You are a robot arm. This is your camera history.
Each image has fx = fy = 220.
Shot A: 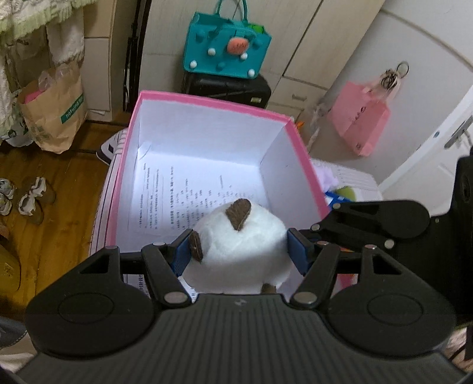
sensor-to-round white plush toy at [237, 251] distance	12.7cm.
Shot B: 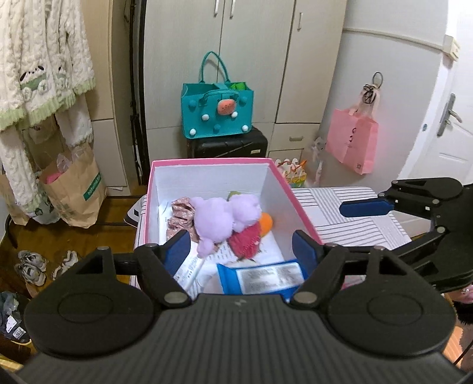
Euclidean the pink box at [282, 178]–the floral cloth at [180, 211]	17.0cm.
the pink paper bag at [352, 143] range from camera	98.6cm.
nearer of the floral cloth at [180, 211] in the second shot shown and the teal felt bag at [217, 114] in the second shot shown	The floral cloth.
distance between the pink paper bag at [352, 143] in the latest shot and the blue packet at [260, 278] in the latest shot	98.2cm.
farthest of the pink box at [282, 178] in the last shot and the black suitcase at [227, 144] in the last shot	The black suitcase.
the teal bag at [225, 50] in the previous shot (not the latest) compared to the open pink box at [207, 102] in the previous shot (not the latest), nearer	The open pink box.
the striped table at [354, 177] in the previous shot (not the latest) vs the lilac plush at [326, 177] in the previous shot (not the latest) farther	The striped table.
